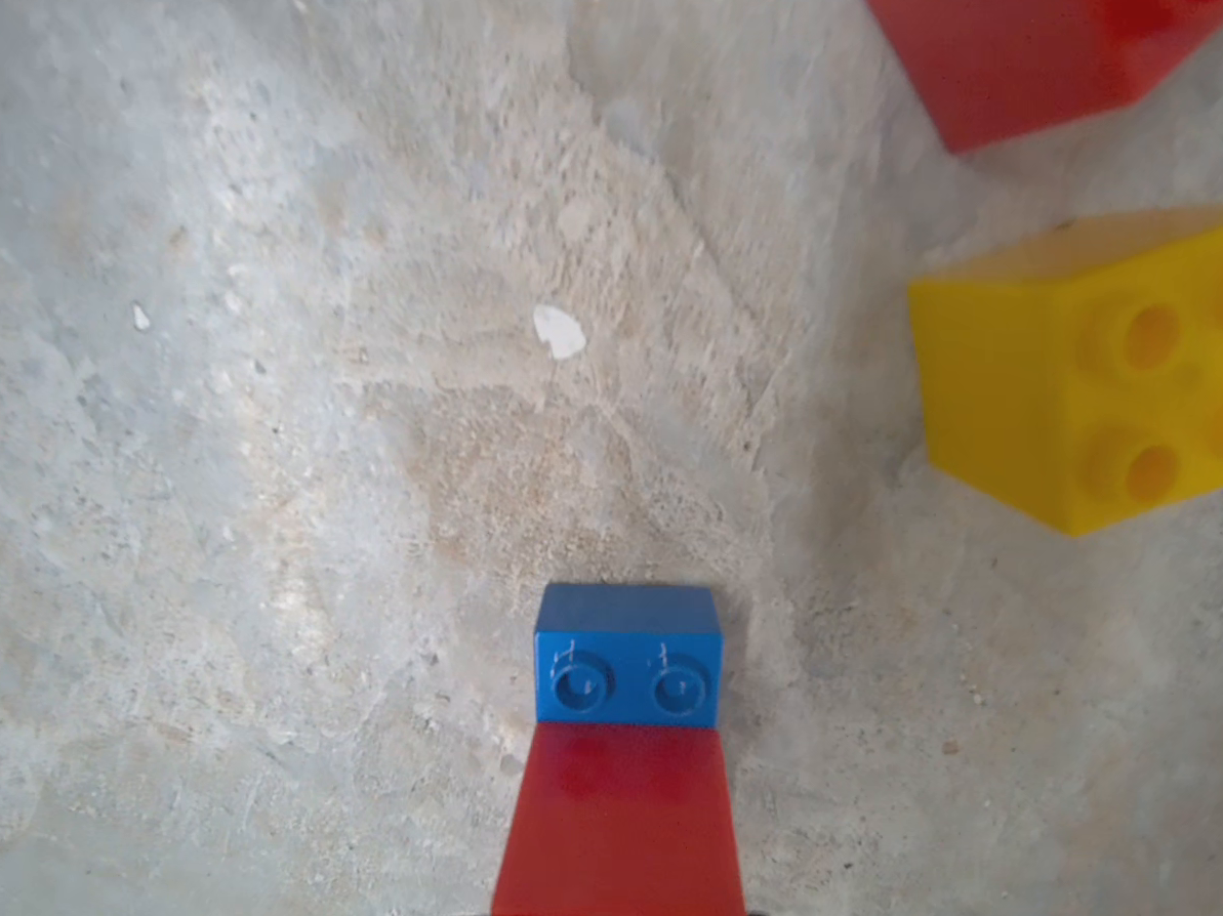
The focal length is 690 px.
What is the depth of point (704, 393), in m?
0.121
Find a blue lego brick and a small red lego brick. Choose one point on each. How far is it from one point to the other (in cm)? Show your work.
Blue lego brick: pixel (627, 643), depth: about 11.5 cm
Small red lego brick: pixel (1045, 8), depth: about 7.9 cm
Offset in the image plane: about 8.6 cm
Depth offset = 11.5 - 7.9 = 3.6 cm
Distance = sqrt(offset in the image plane^2 + depth offset^2) = sqrt(8.6^2 + 3.6^2) = 9.3 cm
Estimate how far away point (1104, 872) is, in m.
0.169
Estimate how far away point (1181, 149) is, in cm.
11.3
